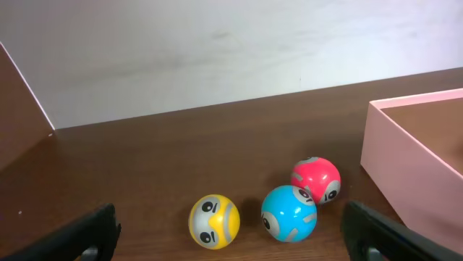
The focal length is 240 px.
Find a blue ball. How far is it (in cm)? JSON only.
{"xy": [288, 214], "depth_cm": 23.3}
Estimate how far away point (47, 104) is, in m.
0.650
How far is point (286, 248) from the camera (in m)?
0.254
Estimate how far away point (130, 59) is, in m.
0.582
